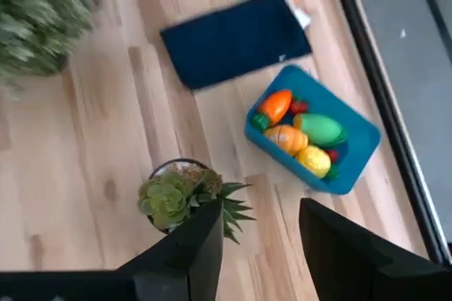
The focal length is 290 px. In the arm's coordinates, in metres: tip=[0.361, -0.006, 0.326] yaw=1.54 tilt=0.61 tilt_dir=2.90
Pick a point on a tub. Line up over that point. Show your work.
Tub: at (357, 153)
Where the gripper would land: (212, 224)
Gap right in the image: about 0.229 m
Gap up in the image: about 0.113 m
Image right, in the arm's axes = (cos(yaw), sin(yaw)) = (cos(1.54), sin(1.54)) = (0.031, 1.000)
Image up, in the arm's axes = (-sin(yaw), cos(yaw)) = (-1.000, 0.031)
Move = gap right * image right + gap up * image up = 0.229 * (0.031, 1.000) + 0.113 * (-1.000, 0.031) = (-0.106, 0.233) m
Goal = tip + move = (0.361, -0.006) + (-0.106, 0.233) = (0.255, 0.227) m
Length of the move = sqrt((-0.106)^2 + 0.233^2) = 0.256 m
Already lined up (within 0.02 m)? 0.256 >= 0.02, so no
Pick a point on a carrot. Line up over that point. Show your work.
Carrot: at (276, 105)
Where the gripper would land: (212, 224)
Gap right in the image: about 0.093 m
Gap up in the image: about 0.182 m
Image right, in the arm's axes = (cos(yaw), sin(yaw)) = (cos(1.54), sin(1.54)) = (0.031, 1.000)
Image up, in the arm's axes = (-sin(yaw), cos(yaw)) = (-1.000, 0.031)
Move = gap right * image right + gap up * image up = 0.093 * (0.031, 1.000) + 0.182 * (-1.000, 0.031) = (-0.179, 0.099) m
Goal = tip + move = (0.361, -0.006) + (-0.179, 0.099) = (0.182, 0.093) m
Length of the move = sqrt((-0.179)^2 + 0.099^2) = 0.205 m
Already lined up (within 0.02 m)? 0.205 >= 0.02, so no
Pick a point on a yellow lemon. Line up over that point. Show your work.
Yellow lemon: at (313, 160)
Where the gripper would land: (212, 224)
Gap right in the image: about 0.144 m
Gap up in the image: about 0.092 m
Image right, in the arm's axes = (cos(yaw), sin(yaw)) = (cos(1.54), sin(1.54)) = (0.031, 1.000)
Image up, in the arm's axes = (-sin(yaw), cos(yaw)) = (-1.000, 0.031)
Move = gap right * image right + gap up * image up = 0.144 * (0.031, 1.000) + 0.092 * (-1.000, 0.031) = (-0.088, 0.147) m
Goal = tip + move = (0.361, -0.006) + (-0.088, 0.147) = (0.273, 0.141) m
Length of the move = sqrt((-0.088)^2 + 0.147^2) = 0.171 m
Already lined up (within 0.02 m)? 0.171 >= 0.02, so no
